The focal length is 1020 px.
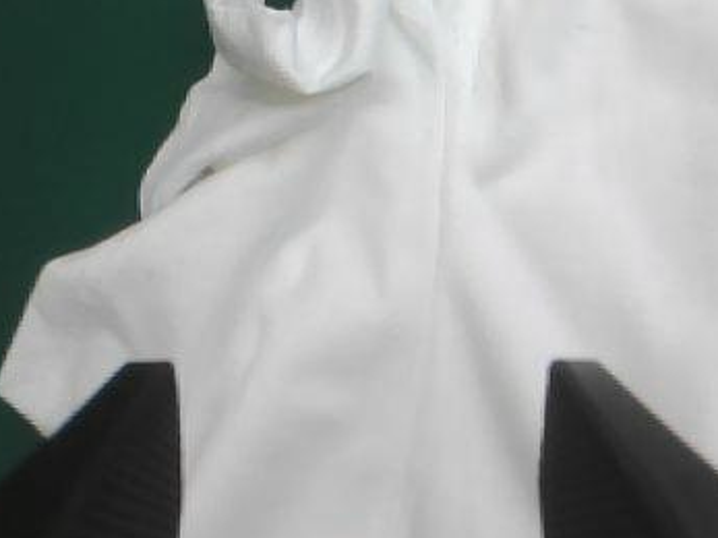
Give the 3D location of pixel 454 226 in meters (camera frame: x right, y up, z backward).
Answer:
(0.027, 0.012, -0.286)

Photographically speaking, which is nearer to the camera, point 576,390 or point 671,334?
point 576,390

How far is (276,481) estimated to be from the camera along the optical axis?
0.307m

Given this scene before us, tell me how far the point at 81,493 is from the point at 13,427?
0.897 ft

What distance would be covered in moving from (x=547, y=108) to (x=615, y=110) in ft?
0.059

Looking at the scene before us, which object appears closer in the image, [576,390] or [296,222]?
[576,390]

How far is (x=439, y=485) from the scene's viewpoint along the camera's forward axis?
0.293 metres

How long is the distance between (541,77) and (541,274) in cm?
5.4

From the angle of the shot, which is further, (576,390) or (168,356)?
(168,356)

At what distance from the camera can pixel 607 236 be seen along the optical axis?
273 mm

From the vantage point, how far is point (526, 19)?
0.277 metres

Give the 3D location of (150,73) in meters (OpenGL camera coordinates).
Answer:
(-0.066, 0.062, -0.320)

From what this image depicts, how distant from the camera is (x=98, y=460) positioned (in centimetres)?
9.4

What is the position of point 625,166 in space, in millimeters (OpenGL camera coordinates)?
(71, 27, -271)

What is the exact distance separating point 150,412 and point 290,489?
0.679 ft

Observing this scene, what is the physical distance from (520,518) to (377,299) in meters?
0.070

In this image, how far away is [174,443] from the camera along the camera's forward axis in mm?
117

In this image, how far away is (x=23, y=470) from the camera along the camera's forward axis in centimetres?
9.3

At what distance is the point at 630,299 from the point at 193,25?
155 millimetres

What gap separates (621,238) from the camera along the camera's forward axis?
272 millimetres

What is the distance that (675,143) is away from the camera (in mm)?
266
